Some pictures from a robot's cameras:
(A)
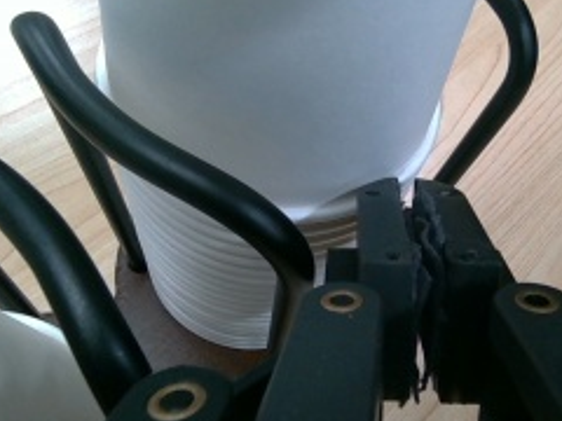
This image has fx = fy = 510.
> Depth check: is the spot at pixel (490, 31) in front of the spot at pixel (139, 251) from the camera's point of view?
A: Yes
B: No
B
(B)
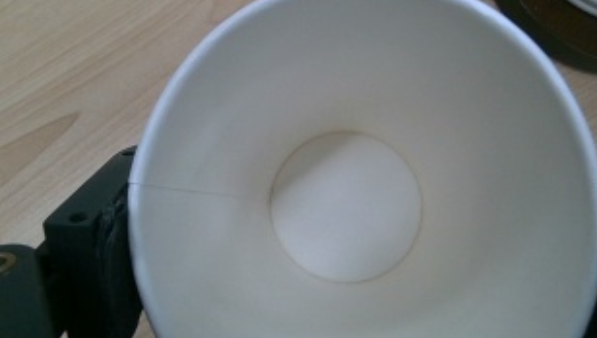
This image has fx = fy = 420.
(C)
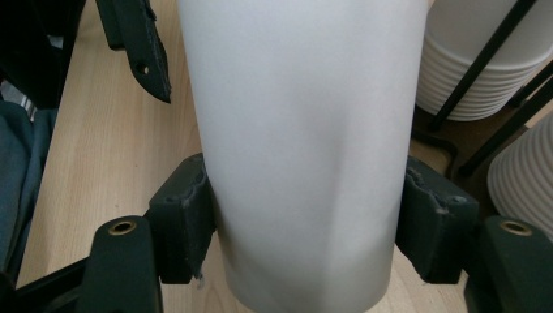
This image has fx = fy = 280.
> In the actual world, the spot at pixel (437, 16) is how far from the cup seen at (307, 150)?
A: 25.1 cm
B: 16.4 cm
B
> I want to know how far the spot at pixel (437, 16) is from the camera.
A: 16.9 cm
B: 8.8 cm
A
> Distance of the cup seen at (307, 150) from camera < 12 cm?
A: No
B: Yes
B
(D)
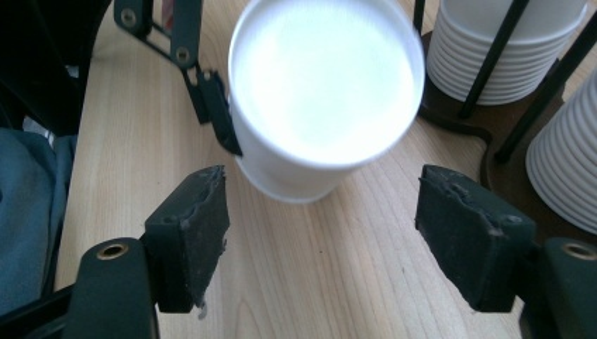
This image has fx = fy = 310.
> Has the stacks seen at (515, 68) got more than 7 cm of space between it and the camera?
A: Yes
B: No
A
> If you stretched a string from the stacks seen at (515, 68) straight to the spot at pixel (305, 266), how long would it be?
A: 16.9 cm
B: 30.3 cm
A
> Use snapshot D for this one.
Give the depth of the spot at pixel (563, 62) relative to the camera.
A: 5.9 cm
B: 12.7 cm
B
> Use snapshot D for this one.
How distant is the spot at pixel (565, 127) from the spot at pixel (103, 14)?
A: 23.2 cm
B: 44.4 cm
B
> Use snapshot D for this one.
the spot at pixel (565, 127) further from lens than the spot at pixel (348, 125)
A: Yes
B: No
A
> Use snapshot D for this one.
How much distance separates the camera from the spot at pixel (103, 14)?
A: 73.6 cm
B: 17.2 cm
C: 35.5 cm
C
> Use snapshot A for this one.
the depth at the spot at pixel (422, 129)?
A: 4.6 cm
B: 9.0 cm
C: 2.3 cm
B
